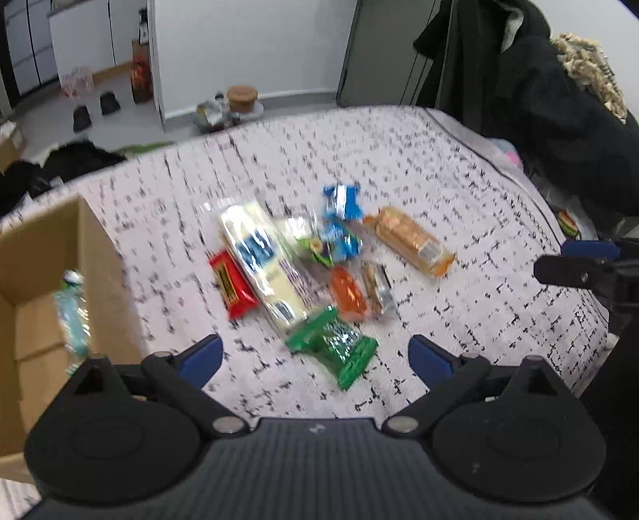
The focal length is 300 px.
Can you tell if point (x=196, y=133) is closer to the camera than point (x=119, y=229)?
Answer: No
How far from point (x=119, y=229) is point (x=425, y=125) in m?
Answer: ~0.526 m
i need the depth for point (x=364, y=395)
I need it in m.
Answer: ~0.229 m
